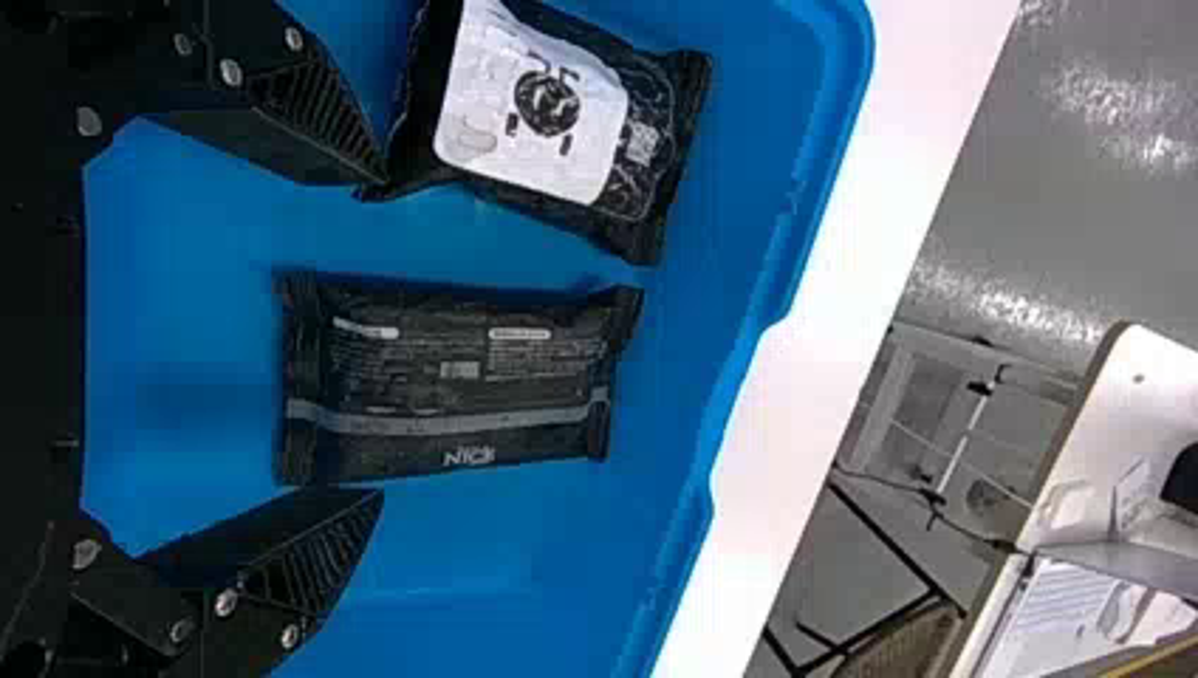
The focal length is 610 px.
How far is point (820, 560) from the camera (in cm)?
193.1
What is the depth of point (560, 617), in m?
0.31
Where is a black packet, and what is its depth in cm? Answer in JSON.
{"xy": [555, 122], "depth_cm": 19.8}
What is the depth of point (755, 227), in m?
0.24
